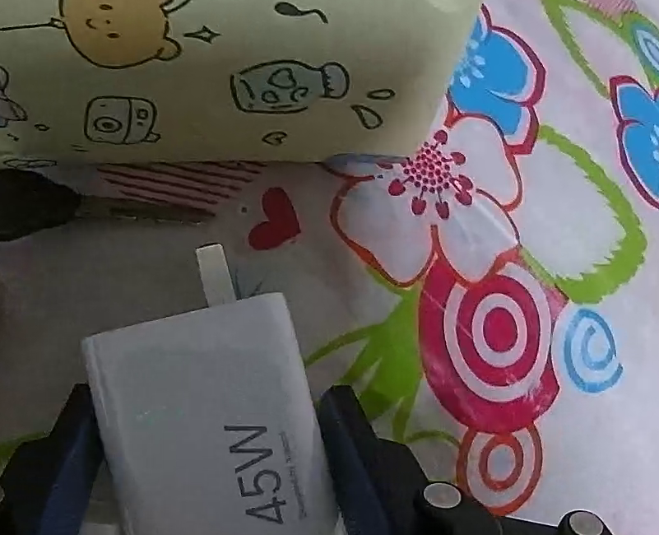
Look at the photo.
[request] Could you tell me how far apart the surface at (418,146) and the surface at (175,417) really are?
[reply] 86 mm
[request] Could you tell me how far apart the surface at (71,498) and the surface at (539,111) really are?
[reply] 182 mm
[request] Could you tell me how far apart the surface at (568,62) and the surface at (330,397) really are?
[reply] 165 mm
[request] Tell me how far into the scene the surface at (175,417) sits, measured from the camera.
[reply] 95 mm
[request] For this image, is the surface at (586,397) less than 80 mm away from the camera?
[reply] Nope
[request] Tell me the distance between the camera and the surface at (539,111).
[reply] 167 mm
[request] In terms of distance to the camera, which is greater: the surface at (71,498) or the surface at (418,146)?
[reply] The surface at (418,146)
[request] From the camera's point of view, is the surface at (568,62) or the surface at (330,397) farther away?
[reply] The surface at (568,62)
